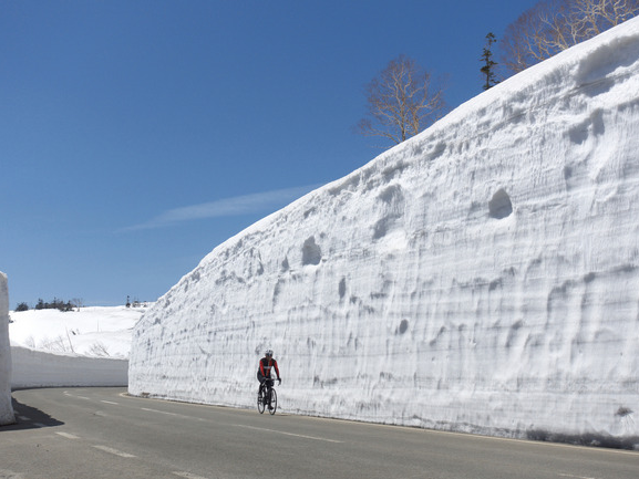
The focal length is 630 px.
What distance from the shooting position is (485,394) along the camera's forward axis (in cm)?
1172

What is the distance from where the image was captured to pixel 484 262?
12660 mm

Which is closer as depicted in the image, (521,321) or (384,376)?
(521,321)

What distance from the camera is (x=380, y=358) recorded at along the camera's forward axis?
14929 millimetres

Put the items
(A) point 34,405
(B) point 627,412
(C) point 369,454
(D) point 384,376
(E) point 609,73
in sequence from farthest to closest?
(A) point 34,405, (D) point 384,376, (E) point 609,73, (B) point 627,412, (C) point 369,454

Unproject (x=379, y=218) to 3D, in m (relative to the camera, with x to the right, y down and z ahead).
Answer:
(1.56, -0.55, 16.59)

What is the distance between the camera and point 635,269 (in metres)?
9.88

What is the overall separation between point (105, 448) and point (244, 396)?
42.0 ft

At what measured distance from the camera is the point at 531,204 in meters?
12.0

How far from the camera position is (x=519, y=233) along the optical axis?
12.1 metres

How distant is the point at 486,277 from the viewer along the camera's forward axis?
1250 cm

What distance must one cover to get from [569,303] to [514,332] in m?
1.27

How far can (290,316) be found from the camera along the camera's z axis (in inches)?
758

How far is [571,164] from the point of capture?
11463mm

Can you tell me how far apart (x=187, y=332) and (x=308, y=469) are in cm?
2102

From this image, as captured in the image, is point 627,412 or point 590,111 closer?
point 627,412

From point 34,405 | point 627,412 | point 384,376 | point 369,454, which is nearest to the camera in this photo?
point 369,454

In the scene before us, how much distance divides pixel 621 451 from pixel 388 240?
27.0 feet

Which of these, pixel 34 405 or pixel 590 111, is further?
pixel 34 405

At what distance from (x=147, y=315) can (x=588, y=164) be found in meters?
26.3

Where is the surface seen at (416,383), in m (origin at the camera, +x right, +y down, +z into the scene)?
(2.07, 3.07, 13.51)

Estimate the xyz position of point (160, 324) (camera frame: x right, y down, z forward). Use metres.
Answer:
(-7.78, 4.16, 30.65)

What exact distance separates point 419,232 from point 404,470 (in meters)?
8.81
